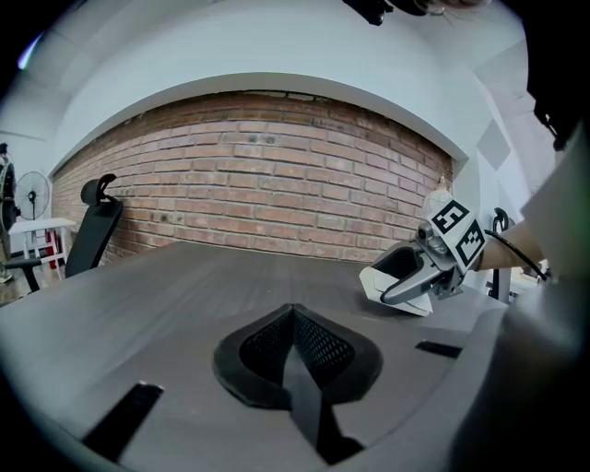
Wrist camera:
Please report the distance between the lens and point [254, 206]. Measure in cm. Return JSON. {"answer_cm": 51.6}
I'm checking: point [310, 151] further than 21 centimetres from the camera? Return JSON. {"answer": true}
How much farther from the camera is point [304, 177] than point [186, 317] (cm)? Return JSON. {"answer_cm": 35.4}
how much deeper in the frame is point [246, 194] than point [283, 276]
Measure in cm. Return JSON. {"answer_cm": 15.8}
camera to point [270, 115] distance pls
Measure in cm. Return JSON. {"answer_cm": 45.8}
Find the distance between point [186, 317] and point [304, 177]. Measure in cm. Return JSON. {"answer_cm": 53.1}
